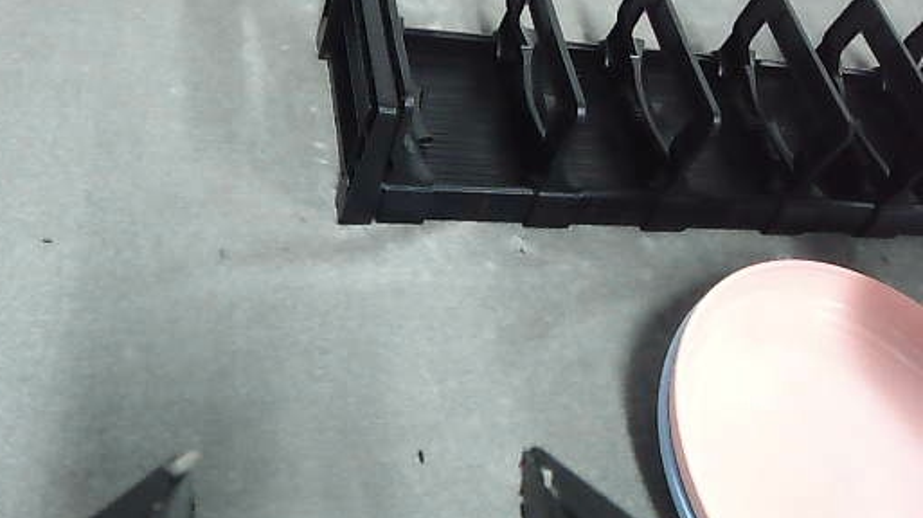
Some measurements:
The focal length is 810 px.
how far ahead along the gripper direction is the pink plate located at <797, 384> approximately 9.6in
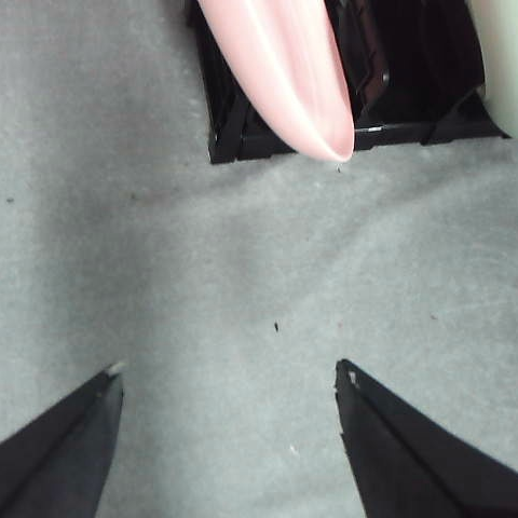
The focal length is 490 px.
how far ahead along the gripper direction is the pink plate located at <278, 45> approximately 4.8in
